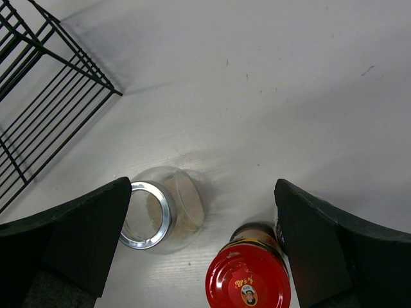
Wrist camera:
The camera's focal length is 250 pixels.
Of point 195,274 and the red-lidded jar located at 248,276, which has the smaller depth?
the red-lidded jar located at 248,276

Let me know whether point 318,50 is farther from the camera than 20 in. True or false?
false

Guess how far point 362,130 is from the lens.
about 0.305 m

